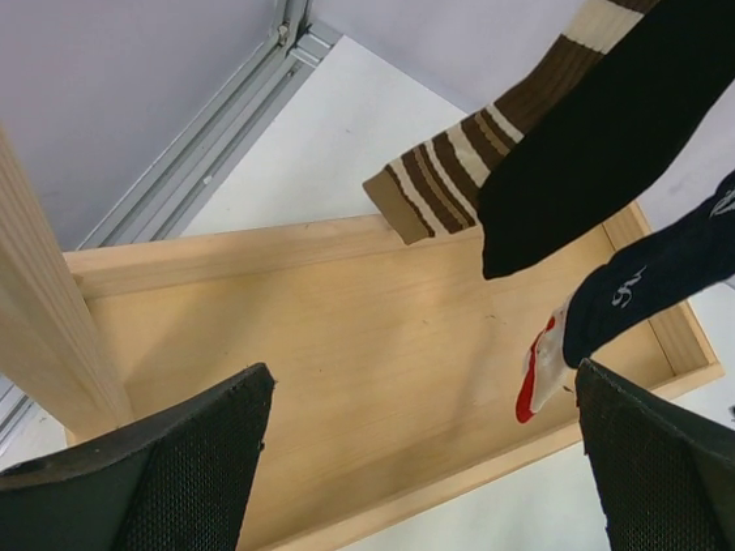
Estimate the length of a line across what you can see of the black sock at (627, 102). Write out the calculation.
Physical size ≈ 5.8 cm
Edges: (594, 68), (676, 153)
Size in the image = sqrt((676 - 594)^2 + (153 - 68)^2) = 118 px
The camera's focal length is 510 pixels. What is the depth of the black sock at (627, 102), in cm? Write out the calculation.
Distance from the camera = focal length * physical size / size in the image = 510 * 5.8 / 118 = 25.1 cm
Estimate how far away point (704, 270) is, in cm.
19.8
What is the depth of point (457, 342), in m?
0.477
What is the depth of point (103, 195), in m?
0.422
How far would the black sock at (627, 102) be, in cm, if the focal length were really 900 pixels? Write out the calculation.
Distance from the camera = focal length * physical size / size in the image = 900 * 5.8 / 118 = 44.2 cm
